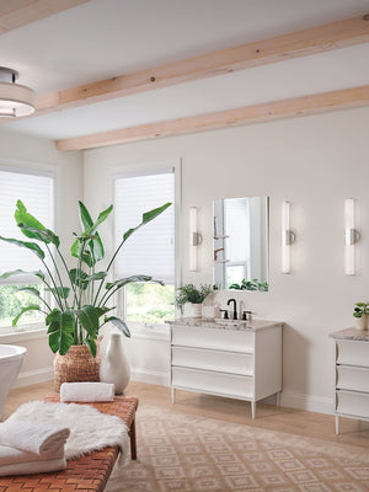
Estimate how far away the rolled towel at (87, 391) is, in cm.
350.2
